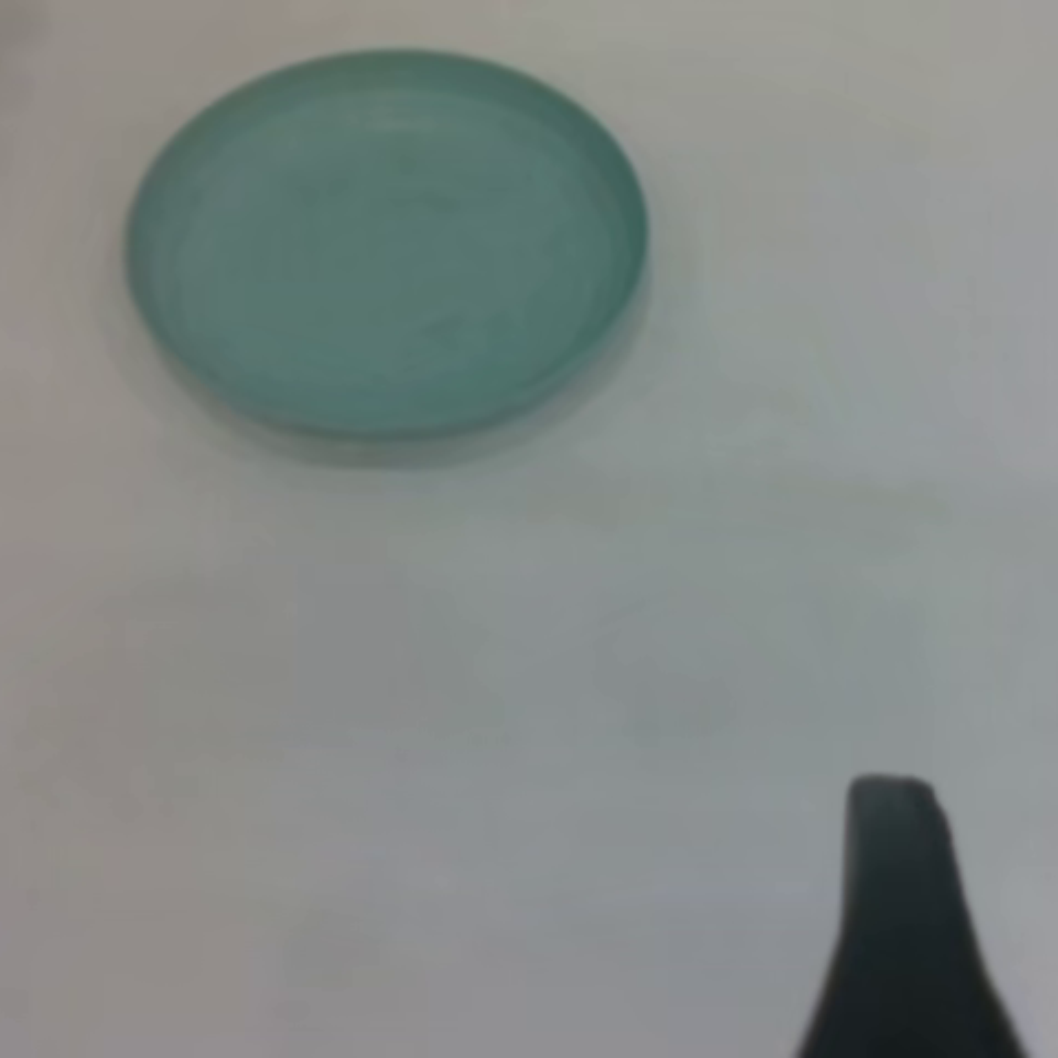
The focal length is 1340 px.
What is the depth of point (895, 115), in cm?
61.8
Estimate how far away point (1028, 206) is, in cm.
59.5
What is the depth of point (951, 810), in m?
0.450
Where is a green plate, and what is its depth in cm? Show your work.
Position in the image: (386, 236)
Edge pixels: (126, 245), (646, 245)
Span in pixels = 646 − 126 = 520 px
Actual span ≈ 20.8 cm
Distance = focal length × actual span / span in pixels = 1340 × 20.8 / 520 = 53.6 cm
